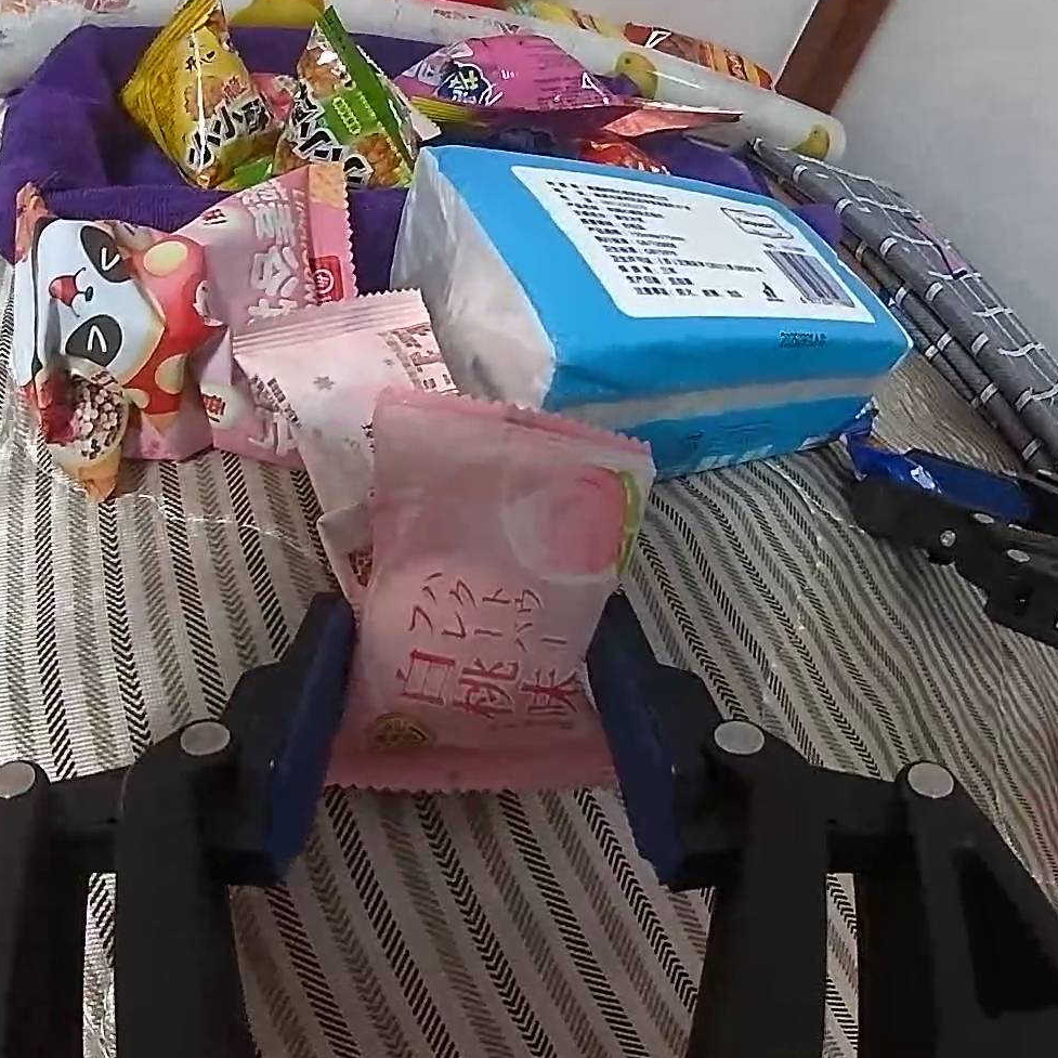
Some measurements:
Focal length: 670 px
Q1. Were the panda packet near (x=129, y=318) swapped with the pink peach snack packet near (x=508, y=519), would the panda packet near (x=129, y=318) move toward the right side of the frame?
A1. Yes.

Q2. Sweeping a vertical line from the image's left edge toward its right, would it reach the pink peach snack packet near (x=508, y=519) before the purple towel nest?
A2. No.

Q3. To set a sponge in the same half of the image as the purple towel nest, should the robot put it in the right or left half?
A3. Left.

Q4. Should someone behind the camera, looking the same way, grab the panda packet near (x=129, y=318) with their left or right hand to avoid reaching across their body?
A4. Left.

Q5. If both were the same real size, which would look smaller in the photo: the purple towel nest or the pink peach snack packet near (x=508, y=519)?
A5. The purple towel nest.

